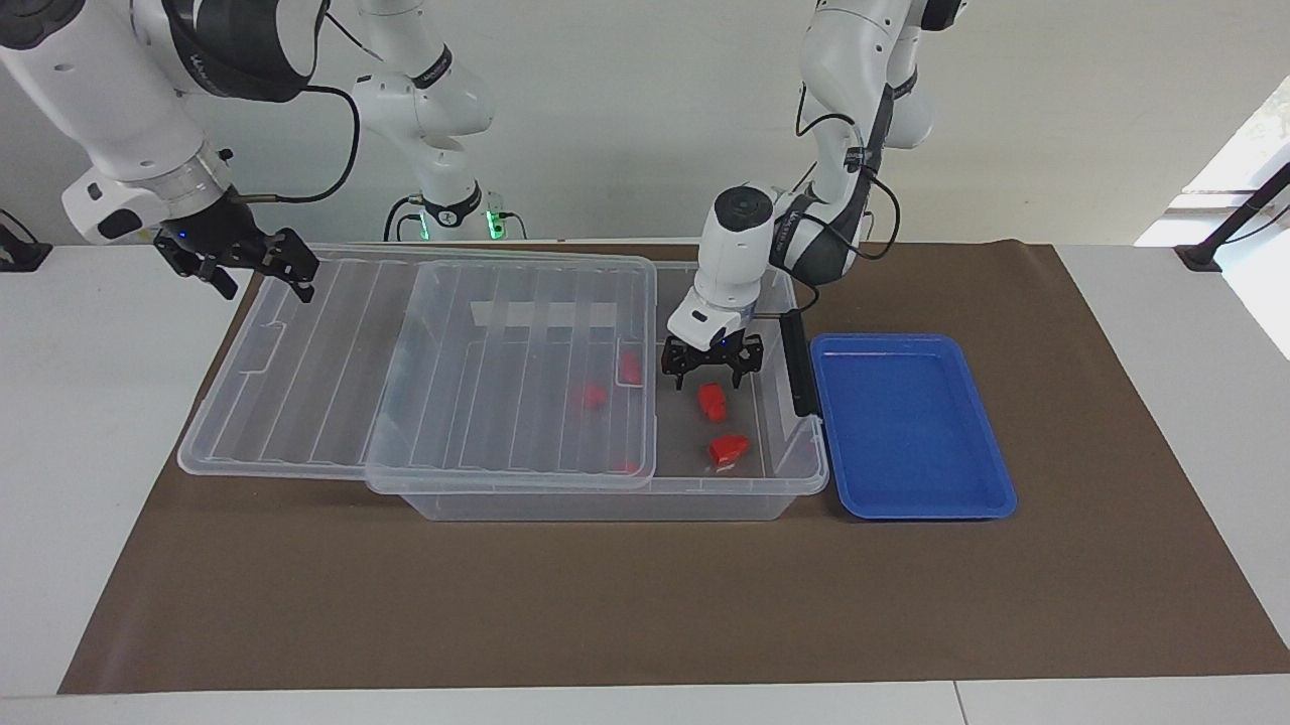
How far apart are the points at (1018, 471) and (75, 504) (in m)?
1.42
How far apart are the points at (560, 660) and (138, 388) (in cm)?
83.7
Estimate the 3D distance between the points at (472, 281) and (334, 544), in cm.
42.8
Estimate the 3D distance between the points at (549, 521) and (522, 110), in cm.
121.7
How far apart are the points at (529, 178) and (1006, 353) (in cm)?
135.7
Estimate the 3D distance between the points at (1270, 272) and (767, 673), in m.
2.79
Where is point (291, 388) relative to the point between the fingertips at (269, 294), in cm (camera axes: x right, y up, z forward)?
-2.4, -11.4, 8.8
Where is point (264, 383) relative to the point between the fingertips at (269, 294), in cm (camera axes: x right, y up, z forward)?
-6.0, -10.8, 8.8
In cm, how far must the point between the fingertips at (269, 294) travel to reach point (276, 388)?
15.2
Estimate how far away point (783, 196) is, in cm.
78.8
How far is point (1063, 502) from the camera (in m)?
0.94
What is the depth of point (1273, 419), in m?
1.05
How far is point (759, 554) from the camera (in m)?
0.89
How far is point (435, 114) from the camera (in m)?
1.09
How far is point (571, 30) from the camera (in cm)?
150.8
